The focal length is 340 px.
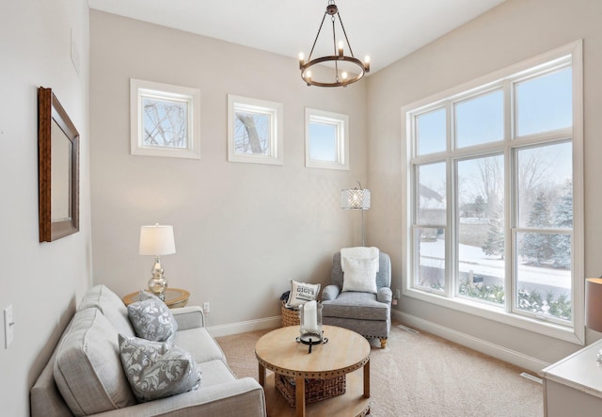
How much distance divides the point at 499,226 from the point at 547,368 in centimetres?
187

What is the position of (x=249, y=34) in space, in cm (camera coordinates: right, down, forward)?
(-58, -196, 385)

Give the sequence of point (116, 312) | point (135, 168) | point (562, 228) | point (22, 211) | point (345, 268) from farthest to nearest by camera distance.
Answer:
point (345, 268) → point (135, 168) → point (562, 228) → point (116, 312) → point (22, 211)

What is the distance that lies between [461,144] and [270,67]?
8.04 ft

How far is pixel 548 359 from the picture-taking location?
2.90 metres

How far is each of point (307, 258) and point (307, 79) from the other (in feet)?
7.89

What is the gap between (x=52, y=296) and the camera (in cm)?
165

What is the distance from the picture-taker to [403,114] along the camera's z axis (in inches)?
172

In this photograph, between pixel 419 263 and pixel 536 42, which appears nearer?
pixel 536 42

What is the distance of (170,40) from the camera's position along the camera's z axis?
3.71 m

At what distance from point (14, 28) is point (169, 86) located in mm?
2686

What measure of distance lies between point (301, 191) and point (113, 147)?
218cm

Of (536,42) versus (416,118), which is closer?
(536,42)

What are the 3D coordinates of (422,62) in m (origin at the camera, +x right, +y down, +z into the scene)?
(1.47, -1.75, 4.11)

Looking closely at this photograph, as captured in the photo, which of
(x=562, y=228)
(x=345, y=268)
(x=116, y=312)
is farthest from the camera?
(x=345, y=268)

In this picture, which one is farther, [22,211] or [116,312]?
[116,312]

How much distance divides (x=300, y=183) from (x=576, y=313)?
303 cm

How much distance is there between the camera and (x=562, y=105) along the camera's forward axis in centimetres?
292

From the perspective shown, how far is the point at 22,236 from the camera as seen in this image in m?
1.21

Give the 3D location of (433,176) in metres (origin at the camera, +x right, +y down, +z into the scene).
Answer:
(1.60, -0.39, 4.14)

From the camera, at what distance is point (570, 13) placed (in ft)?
9.09

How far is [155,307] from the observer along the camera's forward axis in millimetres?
2439

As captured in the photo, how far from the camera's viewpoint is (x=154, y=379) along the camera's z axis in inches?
58.3
